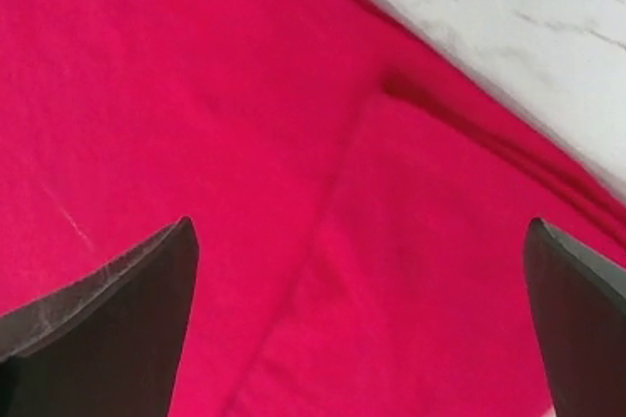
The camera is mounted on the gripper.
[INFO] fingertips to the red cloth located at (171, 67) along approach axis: 5.7in
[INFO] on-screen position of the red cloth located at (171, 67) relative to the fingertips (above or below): above
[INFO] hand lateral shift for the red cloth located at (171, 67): left: 3.4in
